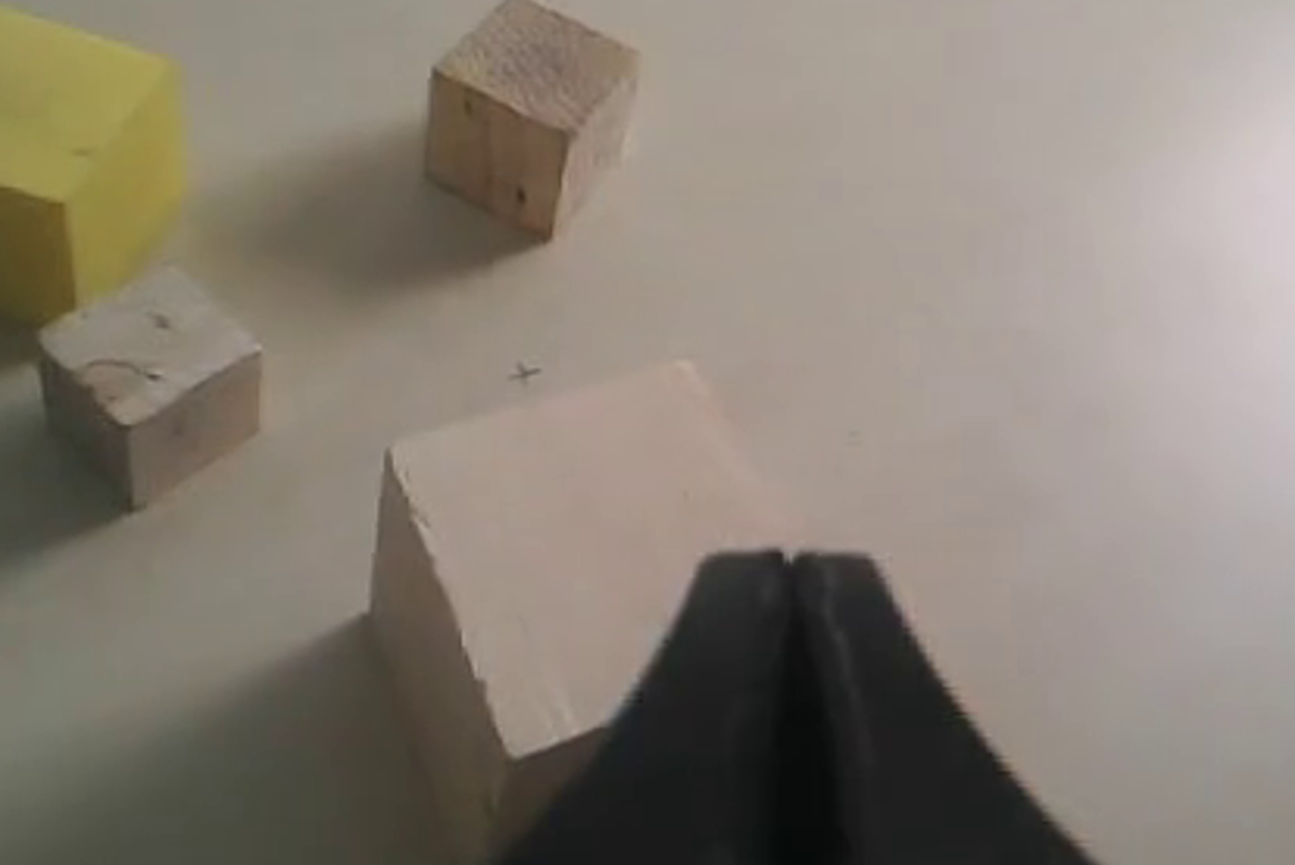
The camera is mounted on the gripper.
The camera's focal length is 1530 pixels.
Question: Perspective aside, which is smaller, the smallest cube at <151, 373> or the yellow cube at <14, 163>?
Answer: The smallest cube

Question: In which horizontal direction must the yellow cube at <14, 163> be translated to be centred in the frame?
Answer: Right

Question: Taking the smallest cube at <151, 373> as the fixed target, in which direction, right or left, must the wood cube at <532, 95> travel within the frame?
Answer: Left

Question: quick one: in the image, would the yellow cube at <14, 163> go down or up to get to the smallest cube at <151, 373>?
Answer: Down

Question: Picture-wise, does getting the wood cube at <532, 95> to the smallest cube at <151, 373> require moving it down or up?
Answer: Down

